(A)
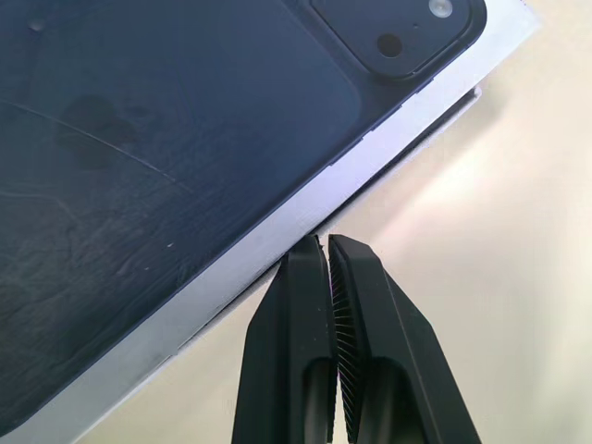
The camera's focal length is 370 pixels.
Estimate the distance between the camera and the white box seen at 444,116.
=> Roughly 10.3 cm.
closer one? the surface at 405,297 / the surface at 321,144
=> The surface at 405,297, by the look of it.
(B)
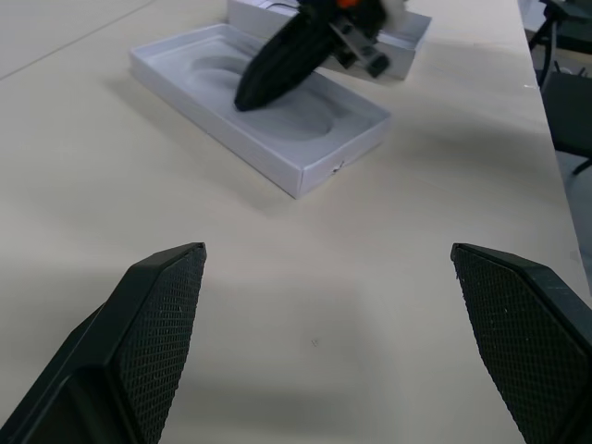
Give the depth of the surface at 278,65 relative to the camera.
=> Somewhere near 22.9 cm.
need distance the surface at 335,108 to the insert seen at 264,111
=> My estimate is 4.9 cm.
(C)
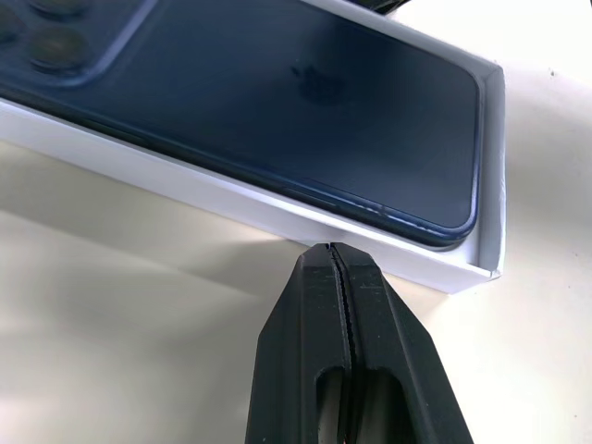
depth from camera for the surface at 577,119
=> Its depth is about 17.1 cm.
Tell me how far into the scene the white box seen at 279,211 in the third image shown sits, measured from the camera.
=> That's 9.6 cm.
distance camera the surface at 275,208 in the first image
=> About 9.1 cm from the camera.
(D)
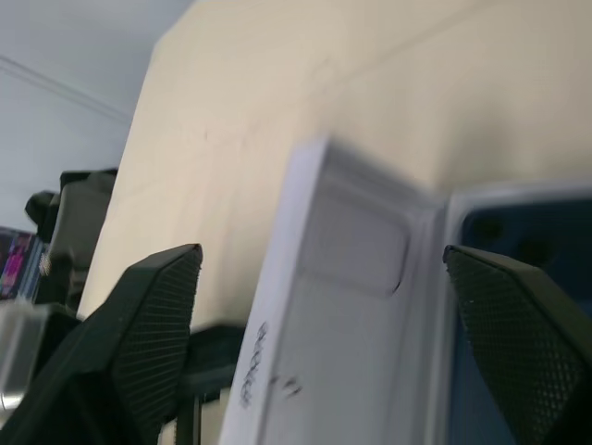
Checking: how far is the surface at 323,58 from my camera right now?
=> Depth: 29.5 cm.
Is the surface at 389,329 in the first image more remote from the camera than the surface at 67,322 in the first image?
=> nope
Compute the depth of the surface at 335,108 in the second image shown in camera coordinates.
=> 25.0 cm from the camera.
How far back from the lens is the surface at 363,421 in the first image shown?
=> It's about 6.4 cm away.
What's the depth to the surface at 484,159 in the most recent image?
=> The surface at 484,159 in the most recent image sits about 17.1 cm away.
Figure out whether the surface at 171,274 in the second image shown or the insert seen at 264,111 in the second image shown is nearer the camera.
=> The surface at 171,274 in the second image shown, it seems.
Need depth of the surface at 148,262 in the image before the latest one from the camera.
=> That's 10.0 cm.
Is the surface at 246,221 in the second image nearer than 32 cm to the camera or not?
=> yep
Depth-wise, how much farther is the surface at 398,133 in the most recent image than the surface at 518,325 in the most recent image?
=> Close to 14.8 cm.
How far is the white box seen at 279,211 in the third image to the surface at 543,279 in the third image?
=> ~9.7 cm
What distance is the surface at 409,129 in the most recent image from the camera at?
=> It's about 21.2 cm away.
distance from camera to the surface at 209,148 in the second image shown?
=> Approximately 21.7 cm.
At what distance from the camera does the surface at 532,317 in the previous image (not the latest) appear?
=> Approximately 11.7 cm.
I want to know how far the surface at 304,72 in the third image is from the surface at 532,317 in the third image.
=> 10.8 cm
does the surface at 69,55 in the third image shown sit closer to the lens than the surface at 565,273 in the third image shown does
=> yep
